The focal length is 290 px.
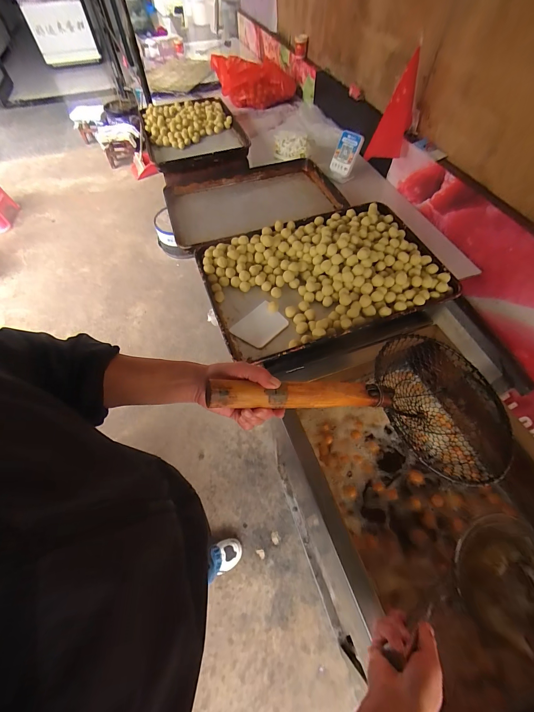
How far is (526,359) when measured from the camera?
2.768 feet

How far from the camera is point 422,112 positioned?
0.977 metres

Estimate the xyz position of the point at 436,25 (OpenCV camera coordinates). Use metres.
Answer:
(0.463, -0.903, 0.806)

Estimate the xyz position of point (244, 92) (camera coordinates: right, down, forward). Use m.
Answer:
(-0.121, -1.391, 1.560)

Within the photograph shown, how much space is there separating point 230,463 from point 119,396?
1075 millimetres

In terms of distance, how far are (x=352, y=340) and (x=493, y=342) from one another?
1.248ft

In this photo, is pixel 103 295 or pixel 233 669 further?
pixel 103 295

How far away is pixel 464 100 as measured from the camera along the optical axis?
36.29 inches

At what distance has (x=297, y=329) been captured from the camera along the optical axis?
723mm

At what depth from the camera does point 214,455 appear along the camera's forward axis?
4.616ft

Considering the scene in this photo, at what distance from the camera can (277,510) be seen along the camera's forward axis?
1210 millimetres

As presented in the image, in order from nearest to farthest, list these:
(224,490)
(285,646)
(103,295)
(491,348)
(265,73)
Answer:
(491,348) → (285,646) → (224,490) → (265,73) → (103,295)

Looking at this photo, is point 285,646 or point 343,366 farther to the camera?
point 285,646

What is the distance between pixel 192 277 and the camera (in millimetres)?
2069

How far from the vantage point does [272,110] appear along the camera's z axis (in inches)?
62.64

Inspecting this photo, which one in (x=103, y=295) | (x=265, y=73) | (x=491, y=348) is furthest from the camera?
(x=103, y=295)

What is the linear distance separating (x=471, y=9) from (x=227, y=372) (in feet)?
3.829

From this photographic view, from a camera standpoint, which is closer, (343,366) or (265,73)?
(343,366)

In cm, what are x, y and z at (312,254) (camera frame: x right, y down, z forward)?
(12.1, -27.3, 79.3)

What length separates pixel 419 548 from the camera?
0.574 meters

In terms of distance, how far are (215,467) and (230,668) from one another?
66.5 cm

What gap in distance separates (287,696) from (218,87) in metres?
2.742

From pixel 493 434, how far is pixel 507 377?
0.873ft
